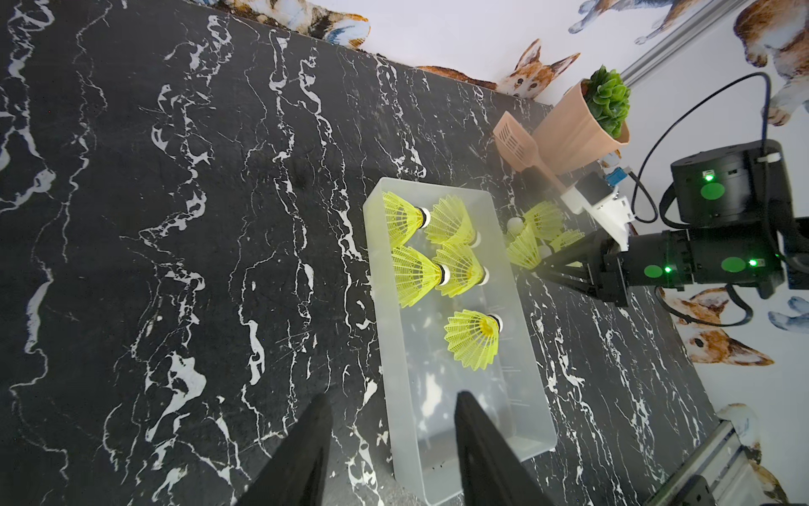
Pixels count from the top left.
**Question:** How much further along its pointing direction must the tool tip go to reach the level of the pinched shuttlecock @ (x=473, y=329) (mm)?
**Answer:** Roughly 193 millimeters ahead of the tips.

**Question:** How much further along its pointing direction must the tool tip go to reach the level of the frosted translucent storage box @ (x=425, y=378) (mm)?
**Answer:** Roughly 159 millimeters ahead of the tips.

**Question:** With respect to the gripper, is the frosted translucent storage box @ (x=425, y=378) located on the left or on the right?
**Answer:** My answer: right.

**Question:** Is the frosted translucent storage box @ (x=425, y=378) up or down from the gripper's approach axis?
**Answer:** Move down.

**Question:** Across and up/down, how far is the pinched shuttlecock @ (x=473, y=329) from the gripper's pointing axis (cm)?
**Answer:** It's 9.1 centimeters to the right and 14.2 centimeters down.

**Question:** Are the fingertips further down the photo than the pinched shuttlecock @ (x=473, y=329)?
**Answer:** Yes.

